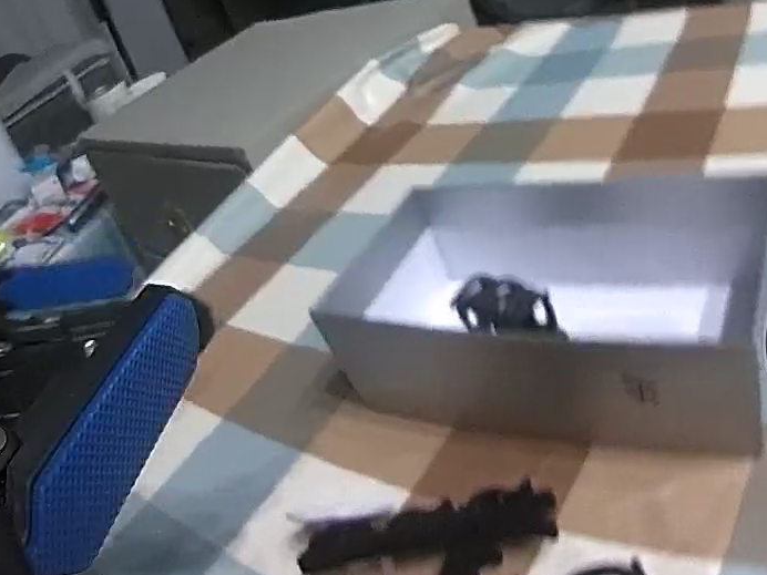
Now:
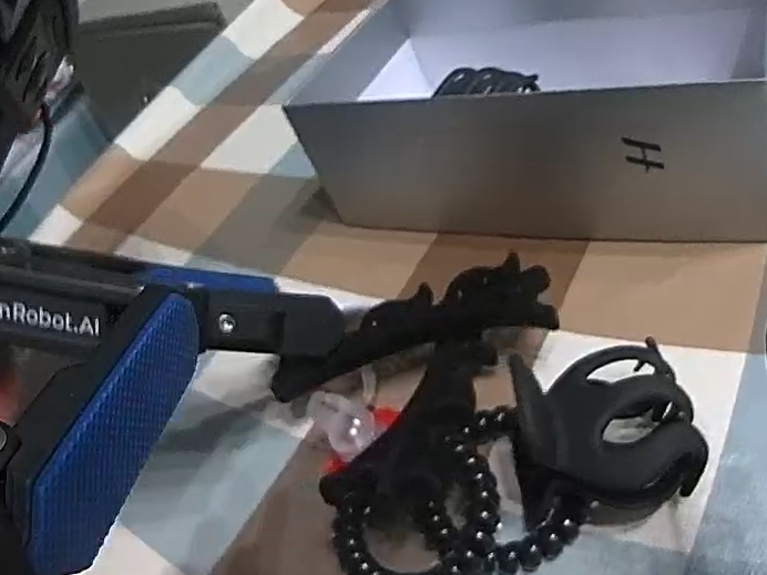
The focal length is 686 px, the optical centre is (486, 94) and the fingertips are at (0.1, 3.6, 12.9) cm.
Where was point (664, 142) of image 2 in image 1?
[659, 383]
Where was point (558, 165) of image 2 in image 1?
[564, 390]
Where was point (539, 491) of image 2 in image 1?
out of view
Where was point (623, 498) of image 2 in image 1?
out of view
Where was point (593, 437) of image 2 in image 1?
out of view
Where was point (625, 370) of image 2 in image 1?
out of view
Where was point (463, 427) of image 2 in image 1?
out of view
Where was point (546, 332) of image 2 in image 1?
[546, 538]
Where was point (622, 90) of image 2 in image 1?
[622, 344]
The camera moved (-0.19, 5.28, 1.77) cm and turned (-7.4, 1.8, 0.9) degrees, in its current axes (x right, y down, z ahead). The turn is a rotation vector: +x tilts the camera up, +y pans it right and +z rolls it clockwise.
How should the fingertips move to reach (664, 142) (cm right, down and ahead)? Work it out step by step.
In image 1: (659, 383)
Lens distortion: too large to triangulate
Estimated depth ≈ 20.3 cm
Right of the camera ≈ 5.4 cm
Down from the camera ≈ 1.5 cm
From the fingertips = (right, down, depth) - fingertips = (5.4, 1.5, 20.3) - (0.1, 3.6, 12.9) = (5.3, -2.1, 7.4) cm
Between the fingers? no
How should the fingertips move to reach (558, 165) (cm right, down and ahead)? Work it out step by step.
In image 1: (564, 390)
Lens distortion: too large to triangulate
Estimated depth ≈ 22.5 cm
Right of the camera = (x - centre x) · depth / focal length = (558 - 486) · 22.5 / 686 = 2.4 cm
Down from the camera = (y - centre y) · depth / focal length = (165 - 94) · 22.5 / 686 = 2.3 cm
From the fingertips = (right, down, depth) - fingertips = (2.4, 2.3, 22.5) - (0.1, 3.6, 12.9) = (2.3, -1.3, 9.6) cm
Between the fingers? no
